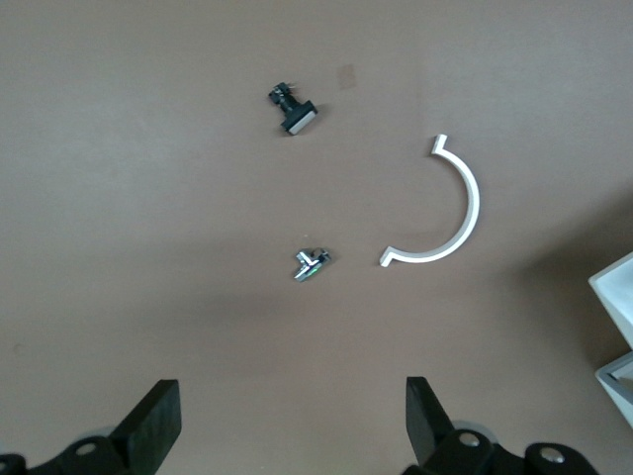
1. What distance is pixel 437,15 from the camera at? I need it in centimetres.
about 48.3 cm
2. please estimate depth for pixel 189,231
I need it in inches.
about 22.4 in
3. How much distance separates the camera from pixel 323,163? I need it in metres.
about 0.533 m
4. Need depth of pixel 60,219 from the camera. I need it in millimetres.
about 579 mm
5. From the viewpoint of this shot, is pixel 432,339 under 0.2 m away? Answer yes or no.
no
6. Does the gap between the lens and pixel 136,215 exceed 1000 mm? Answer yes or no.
no
